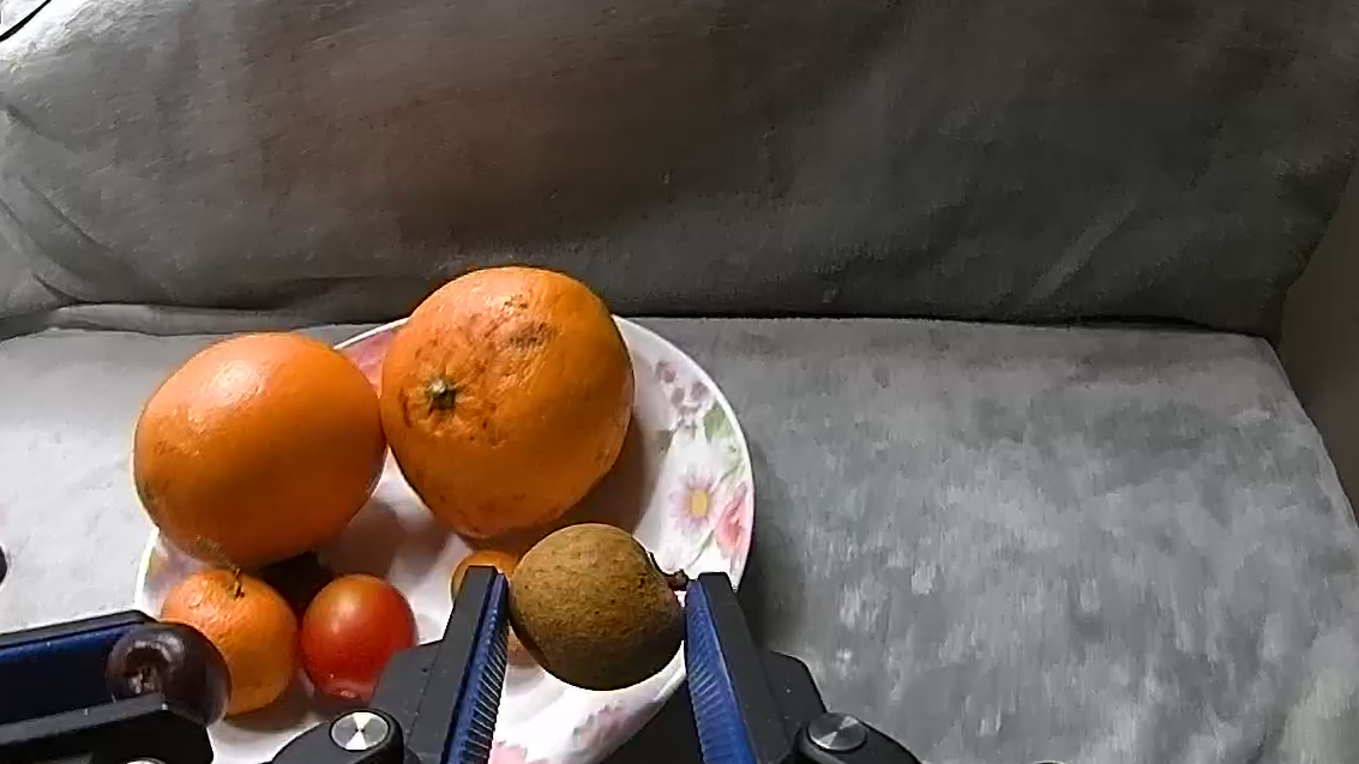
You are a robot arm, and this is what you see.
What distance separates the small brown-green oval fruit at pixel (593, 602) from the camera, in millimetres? Approx. 110 mm.
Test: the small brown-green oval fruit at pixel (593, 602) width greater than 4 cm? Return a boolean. False
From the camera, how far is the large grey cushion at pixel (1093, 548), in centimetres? Approx. 16.6 cm.
